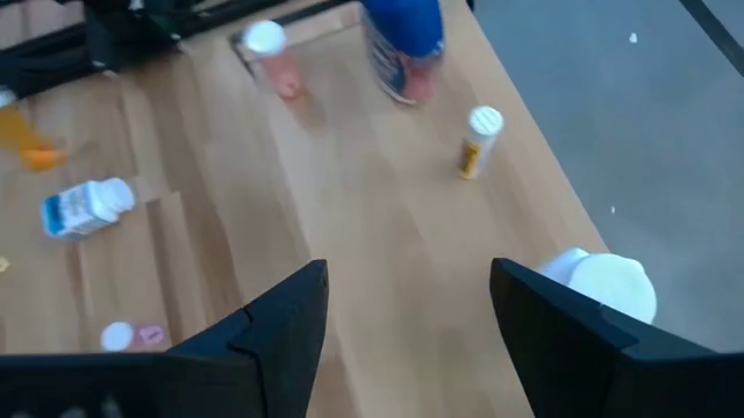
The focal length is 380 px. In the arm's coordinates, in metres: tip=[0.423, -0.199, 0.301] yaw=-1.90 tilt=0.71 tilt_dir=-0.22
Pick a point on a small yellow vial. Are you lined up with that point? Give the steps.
Small yellow vial: at (477, 138)
Where the gripper would land if lowered straight down: (415, 313)
Gap right in the picture ≈ 0.038 m
Gap up in the picture ≈ 0.092 m
Picture right, in the arm's axes = (cos(yaw), sin(yaw)) = (cos(-1.90), sin(-1.90)) = (-0.323, -0.946)
Picture up, in the arm's axes = (-sin(yaw), cos(yaw)) = (0.946, -0.323)
Move = gap right × picture right + gap up × picture up = 0.038 × (-0.323, -0.946) + 0.092 × (0.946, -0.323) = (0.075, -0.066) m
Goal = tip + move = (0.423, -0.199) + (0.075, -0.066) = (0.498, -0.265) m
Distance to move = √(0.075² + (-0.066)²) = 0.100 m
Lined up (within 0.02 m)? 0.100 ≥ 0.02, so no
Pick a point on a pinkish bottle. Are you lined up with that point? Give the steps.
Pinkish bottle: at (273, 52)
Where the gripper would land if lowered straight down: (415, 313)
Gap right in the picture ≈ -0.092 m
Gap up in the picture ≈ 0.168 m
Picture right, in the arm's axes = (cos(yaw), sin(yaw)) = (cos(-1.90), sin(-1.90)) = (-0.323, -0.946)
Picture up, in the arm's axes = (-sin(yaw), cos(yaw)) = (0.946, -0.323)
Move = gap right × picture right + gap up × picture up = -0.092 × (-0.323, -0.946) + 0.168 × (0.946, -0.323) = (0.189, 0.033) m
Goal = tip + move = (0.423, -0.199) + (0.189, 0.033) = (0.612, -0.166) m
Distance to move = √(0.189² + 0.033²) = 0.192 m
Lined up (within 0.02 m)? 0.192 ≥ 0.02, so no
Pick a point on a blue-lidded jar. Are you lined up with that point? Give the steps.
Blue-lidded jar: at (405, 42)
Where the gripper would land if lowered straight down: (415, 313)
Gap right in the picture ≈ -0.002 m
Gap up in the picture ≈ 0.155 m
Picture right, in the arm's axes = (cos(yaw), sin(yaw)) = (cos(-1.90), sin(-1.90)) = (-0.323, -0.946)
Picture up, in the arm's axes = (-sin(yaw), cos(yaw)) = (0.946, -0.323)
Move = gap right × picture right + gap up × picture up = -0.002 × (-0.323, -0.946) + 0.155 × (0.946, -0.323) = (0.147, -0.048) m
Goal = tip + move = (0.423, -0.199) + (0.147, -0.048) = (0.570, -0.247) m
Distance to move = √(0.147² + (-0.048)²) = 0.155 m
Lined up (within 0.02 m)? 0.155 ≥ 0.02, so no
